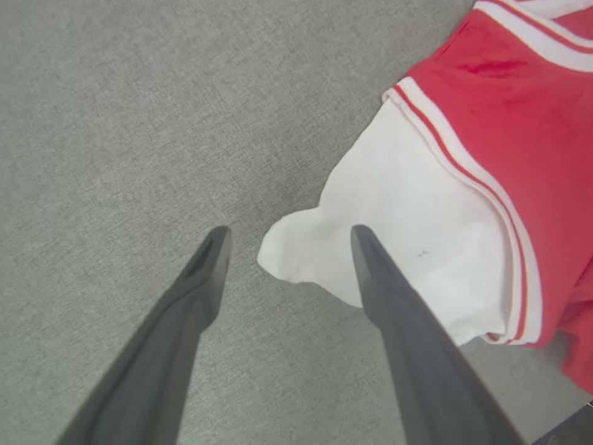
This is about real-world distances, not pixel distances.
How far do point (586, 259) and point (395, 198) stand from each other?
10.3 centimetres

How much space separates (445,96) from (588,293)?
130 mm

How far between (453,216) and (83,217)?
21.9cm

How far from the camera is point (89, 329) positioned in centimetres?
18.3

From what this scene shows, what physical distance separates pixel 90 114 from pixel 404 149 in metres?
0.195

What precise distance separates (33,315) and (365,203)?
216 mm

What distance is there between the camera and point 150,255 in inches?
7.15

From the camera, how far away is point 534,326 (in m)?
0.154

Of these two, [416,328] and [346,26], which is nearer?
[416,328]

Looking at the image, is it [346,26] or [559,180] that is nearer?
[559,180]

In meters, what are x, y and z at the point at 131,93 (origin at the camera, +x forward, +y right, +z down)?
(0.186, -0.104, -0.081)

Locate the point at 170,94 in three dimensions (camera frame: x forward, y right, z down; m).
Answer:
(0.184, -0.078, -0.079)

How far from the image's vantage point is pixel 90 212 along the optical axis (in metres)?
0.184

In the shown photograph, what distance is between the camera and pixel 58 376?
18.4 cm

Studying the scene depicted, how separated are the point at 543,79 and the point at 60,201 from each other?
0.982 ft

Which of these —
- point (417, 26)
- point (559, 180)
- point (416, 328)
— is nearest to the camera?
point (416, 328)

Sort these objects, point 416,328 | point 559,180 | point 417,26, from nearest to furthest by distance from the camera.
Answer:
1. point 416,328
2. point 559,180
3. point 417,26

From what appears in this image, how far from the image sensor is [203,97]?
7.19 inches

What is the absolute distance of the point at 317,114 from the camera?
0.585ft

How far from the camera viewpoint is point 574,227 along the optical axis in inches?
5.93

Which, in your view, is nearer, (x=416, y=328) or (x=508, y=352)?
(x=416, y=328)

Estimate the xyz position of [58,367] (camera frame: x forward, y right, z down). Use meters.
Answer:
(0.184, -0.146, 0.089)

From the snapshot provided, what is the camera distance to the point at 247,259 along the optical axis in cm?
17.9
